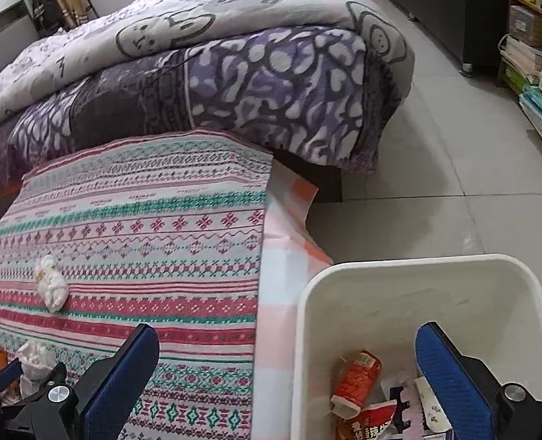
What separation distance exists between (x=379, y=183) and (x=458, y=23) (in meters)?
0.71

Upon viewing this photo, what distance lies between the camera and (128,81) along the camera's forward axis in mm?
470

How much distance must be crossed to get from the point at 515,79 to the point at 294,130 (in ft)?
2.77

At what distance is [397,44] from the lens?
18.68 inches

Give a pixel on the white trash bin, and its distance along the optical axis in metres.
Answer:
[541,310], 0.191 metres

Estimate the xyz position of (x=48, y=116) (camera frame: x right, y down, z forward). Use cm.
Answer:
(-47.6, -22.6, 52.8)

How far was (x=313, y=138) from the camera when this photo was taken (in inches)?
16.68

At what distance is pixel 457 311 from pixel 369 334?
11.5 cm

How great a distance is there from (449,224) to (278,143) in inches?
14.73

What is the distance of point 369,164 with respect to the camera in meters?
0.48

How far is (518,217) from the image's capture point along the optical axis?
1.739ft

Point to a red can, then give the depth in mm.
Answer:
(356,380), 373 mm

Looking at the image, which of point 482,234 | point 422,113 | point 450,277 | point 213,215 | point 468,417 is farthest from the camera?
point 422,113

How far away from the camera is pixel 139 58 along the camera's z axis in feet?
1.65

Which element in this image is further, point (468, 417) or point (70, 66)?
point (70, 66)

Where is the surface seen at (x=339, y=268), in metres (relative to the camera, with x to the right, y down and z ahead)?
(0.057, 0.040, 0.262)

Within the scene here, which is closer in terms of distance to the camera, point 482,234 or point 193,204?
point 193,204

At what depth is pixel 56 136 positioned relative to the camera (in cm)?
52.5

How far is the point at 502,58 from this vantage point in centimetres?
74.0

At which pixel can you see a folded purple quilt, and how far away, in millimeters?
[238,79], 432 millimeters
